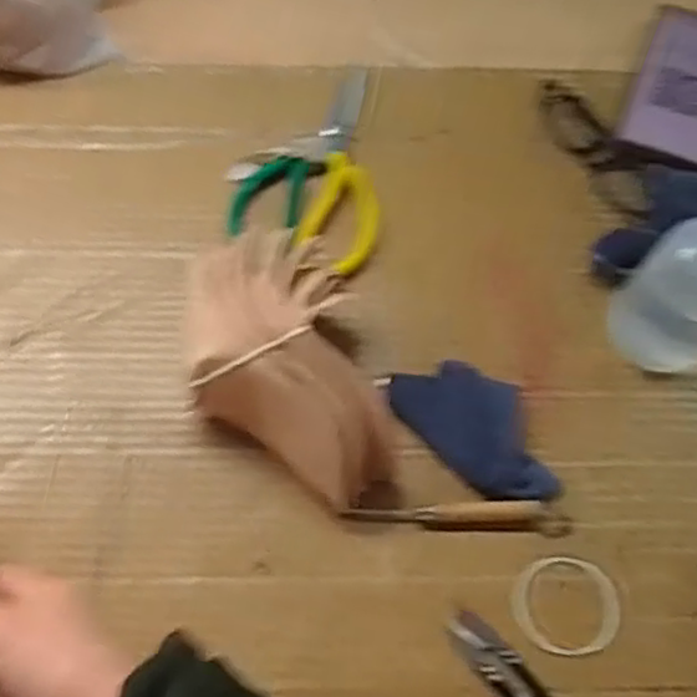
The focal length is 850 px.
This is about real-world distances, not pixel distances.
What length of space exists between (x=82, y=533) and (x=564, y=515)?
0.285 m

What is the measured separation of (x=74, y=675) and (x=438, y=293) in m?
0.342

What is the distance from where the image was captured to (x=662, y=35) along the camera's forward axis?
2.326 ft

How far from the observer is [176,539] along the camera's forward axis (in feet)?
1.597

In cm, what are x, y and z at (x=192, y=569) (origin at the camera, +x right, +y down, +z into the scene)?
(-9.0, 12.6, 48.0)

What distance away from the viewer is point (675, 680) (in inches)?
19.22

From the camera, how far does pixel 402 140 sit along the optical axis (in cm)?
63.1

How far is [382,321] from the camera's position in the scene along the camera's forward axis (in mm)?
572

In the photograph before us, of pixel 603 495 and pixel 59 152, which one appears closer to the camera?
pixel 603 495

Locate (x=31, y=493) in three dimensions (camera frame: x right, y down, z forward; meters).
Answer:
(-0.187, 0.085, 0.487)

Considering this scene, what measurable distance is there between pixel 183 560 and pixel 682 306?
335 millimetres

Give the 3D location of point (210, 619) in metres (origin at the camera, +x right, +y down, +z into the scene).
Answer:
(-0.078, 0.153, 0.474)

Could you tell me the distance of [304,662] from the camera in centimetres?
47.7

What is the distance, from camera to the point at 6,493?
0.484 m

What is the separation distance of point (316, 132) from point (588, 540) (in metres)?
0.335

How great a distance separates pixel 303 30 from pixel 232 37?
6.9 cm

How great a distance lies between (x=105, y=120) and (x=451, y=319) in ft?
0.961

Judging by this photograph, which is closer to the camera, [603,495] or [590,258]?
[603,495]

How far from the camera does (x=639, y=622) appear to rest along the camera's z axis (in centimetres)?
49.7

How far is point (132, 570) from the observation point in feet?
1.560
